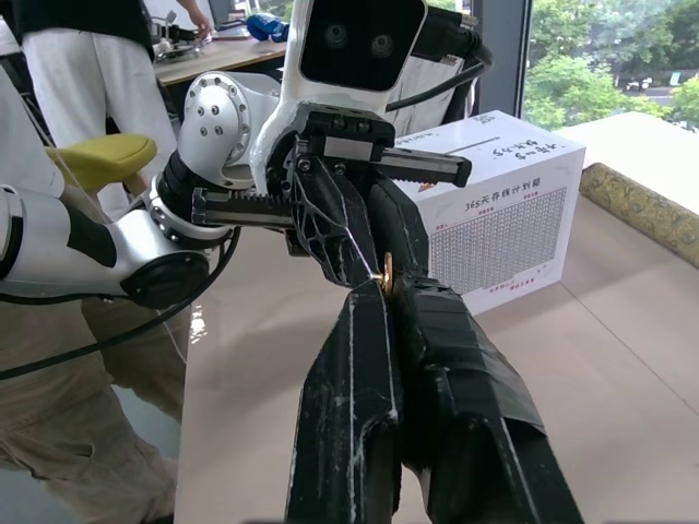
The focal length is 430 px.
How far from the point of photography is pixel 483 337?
6.9 centimetres

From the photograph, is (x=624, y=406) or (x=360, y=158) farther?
(x=624, y=406)

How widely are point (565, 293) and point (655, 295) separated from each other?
0.081m

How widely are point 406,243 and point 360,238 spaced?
1.4cm

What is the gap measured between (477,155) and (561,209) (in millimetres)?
85

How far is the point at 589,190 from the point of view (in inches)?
19.81

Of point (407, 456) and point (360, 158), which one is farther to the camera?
point (360, 158)

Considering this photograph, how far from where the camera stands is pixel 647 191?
0.447m

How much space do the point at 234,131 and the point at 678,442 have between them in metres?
0.356

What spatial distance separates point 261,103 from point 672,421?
352 mm

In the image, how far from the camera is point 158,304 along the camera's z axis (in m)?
0.320

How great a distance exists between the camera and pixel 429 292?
0.263ft

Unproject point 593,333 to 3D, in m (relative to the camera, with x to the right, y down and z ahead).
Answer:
(0.221, 0.064, 0.375)

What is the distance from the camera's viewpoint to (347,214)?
0.126 meters

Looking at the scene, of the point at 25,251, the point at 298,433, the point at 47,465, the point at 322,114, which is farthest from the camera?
the point at 47,465

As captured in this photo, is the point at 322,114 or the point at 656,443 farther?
the point at 656,443

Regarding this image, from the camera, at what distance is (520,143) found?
360 millimetres

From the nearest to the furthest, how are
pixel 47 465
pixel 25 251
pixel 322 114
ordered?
1. pixel 322 114
2. pixel 25 251
3. pixel 47 465

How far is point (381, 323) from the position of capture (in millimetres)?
71

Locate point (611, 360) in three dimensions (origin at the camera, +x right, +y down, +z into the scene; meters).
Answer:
(0.222, 0.082, 0.351)

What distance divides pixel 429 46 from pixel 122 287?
255 mm

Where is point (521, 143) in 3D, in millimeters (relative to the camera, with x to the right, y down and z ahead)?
(151, -99, 360)

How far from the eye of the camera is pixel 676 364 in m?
0.338
